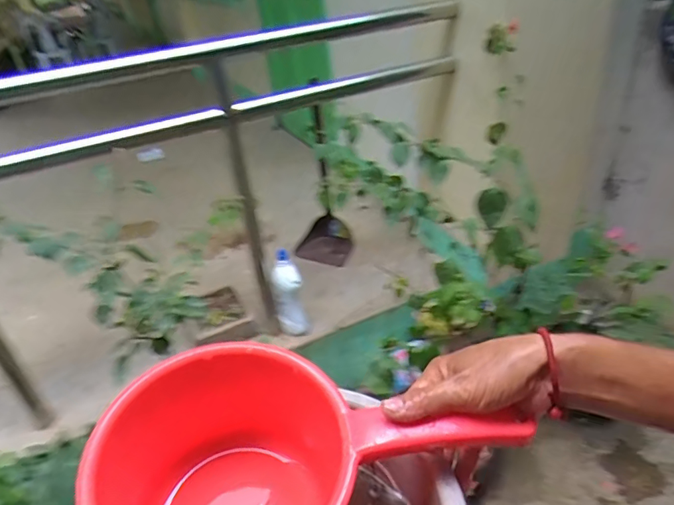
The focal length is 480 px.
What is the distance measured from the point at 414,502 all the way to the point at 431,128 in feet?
4.20

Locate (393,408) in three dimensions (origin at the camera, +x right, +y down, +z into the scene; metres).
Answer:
(0.038, 0.105, 0.326)

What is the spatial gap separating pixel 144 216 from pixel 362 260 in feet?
3.51

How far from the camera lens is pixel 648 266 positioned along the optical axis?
1345mm

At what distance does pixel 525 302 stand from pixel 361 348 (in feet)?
1.90

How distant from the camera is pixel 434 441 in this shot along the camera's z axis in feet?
1.07

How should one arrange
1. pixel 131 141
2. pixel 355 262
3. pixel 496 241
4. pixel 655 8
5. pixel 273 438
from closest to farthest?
pixel 273 438
pixel 131 141
pixel 496 241
pixel 655 8
pixel 355 262

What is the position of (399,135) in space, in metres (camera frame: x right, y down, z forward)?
(0.148, -0.279, 1.155)

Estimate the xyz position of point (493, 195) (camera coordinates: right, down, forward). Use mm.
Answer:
(370, -135, 1143)

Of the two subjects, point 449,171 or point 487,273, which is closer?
point 449,171

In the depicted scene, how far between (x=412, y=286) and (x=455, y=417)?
1.22m

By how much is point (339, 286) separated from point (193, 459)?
1471 mm

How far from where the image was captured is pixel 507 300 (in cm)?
129.5

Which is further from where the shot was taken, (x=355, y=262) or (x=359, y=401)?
(x=355, y=262)

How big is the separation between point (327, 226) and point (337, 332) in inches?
22.16

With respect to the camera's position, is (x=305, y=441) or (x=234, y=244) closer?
(x=305, y=441)

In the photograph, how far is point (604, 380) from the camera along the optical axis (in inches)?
13.11

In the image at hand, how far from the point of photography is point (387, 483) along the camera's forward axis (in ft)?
1.38

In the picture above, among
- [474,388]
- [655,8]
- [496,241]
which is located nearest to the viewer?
[474,388]

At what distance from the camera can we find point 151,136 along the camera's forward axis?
106.2 cm

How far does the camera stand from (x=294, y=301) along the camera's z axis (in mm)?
1495

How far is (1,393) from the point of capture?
1430mm

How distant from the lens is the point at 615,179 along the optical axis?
6.552 feet
